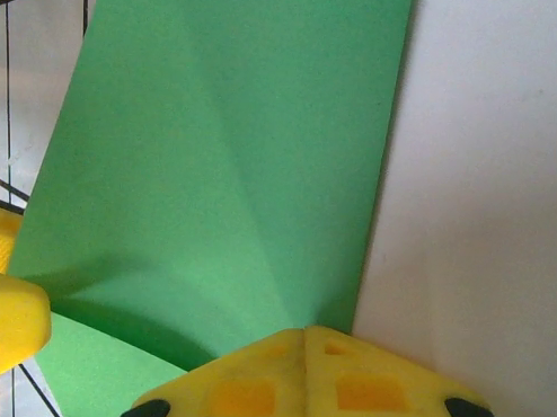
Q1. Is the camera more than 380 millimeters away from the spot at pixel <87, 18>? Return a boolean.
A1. false

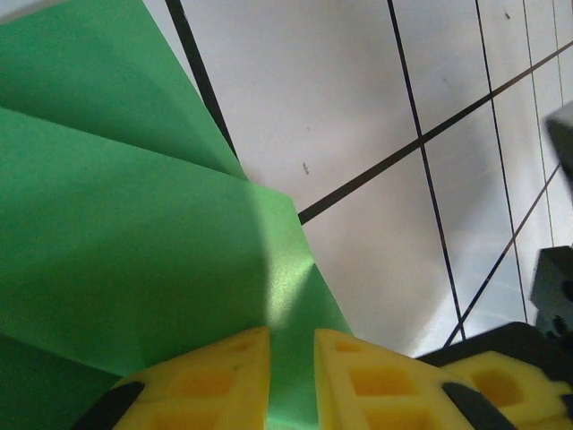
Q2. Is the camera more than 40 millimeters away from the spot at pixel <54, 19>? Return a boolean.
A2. true

